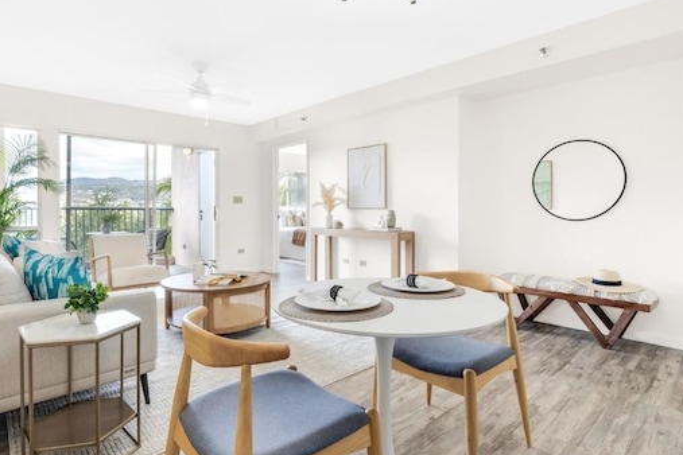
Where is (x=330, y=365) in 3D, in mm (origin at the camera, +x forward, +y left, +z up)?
(2842, 80, -961)

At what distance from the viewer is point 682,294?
3271mm

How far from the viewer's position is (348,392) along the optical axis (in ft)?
8.01

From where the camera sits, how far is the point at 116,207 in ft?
18.5

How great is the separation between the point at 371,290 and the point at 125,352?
4.66 feet

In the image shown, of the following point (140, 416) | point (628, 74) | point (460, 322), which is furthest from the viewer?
point (628, 74)

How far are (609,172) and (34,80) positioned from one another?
5.85m

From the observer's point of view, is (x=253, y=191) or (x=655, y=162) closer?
(x=655, y=162)

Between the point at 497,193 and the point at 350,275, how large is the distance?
6.97ft

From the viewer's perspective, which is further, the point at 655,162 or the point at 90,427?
the point at 655,162

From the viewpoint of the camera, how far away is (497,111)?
4.28m

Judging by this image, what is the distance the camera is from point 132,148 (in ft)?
18.1

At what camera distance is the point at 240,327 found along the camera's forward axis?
331 centimetres

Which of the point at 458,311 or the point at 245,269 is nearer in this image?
the point at 458,311

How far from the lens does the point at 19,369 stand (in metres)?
1.76

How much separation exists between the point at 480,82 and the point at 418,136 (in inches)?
38.2

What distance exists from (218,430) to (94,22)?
3.21 meters

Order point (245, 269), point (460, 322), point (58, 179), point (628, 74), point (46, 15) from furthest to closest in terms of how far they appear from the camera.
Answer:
1. point (245, 269)
2. point (58, 179)
3. point (628, 74)
4. point (46, 15)
5. point (460, 322)

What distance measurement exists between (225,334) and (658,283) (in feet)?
11.6

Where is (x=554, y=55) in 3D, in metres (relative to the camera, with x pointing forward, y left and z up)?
(3.30, -1.71, 1.39)

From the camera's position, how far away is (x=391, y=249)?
4.72m

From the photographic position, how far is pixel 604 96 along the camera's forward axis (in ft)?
11.7

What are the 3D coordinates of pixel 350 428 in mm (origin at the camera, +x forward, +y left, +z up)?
(1214, -26, -595)
